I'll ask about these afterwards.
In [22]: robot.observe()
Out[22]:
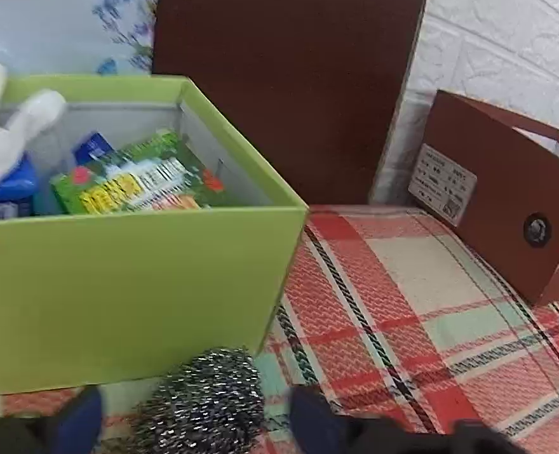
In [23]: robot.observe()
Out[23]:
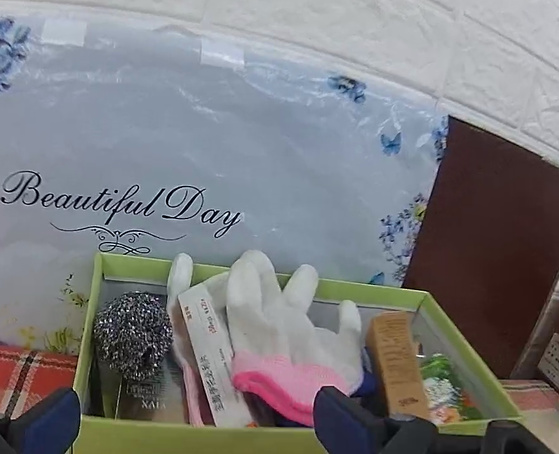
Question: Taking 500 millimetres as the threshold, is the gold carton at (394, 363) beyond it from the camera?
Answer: no

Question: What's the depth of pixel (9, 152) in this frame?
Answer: 280 millimetres

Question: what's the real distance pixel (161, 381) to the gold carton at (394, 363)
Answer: 139 millimetres

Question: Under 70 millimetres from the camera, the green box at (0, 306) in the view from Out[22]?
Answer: no

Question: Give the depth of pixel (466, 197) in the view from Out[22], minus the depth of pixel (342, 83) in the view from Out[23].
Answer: 55 millimetres

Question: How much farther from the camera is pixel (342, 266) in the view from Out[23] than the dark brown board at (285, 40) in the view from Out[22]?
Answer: 70 millimetres

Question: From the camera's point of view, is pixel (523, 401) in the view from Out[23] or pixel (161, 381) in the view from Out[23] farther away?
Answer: pixel (523, 401) in the view from Out[23]

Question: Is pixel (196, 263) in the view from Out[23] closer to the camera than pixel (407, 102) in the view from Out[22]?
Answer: yes

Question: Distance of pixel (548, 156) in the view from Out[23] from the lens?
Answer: 421 millimetres

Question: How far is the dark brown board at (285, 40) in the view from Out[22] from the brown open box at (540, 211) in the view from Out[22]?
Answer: 222 millimetres

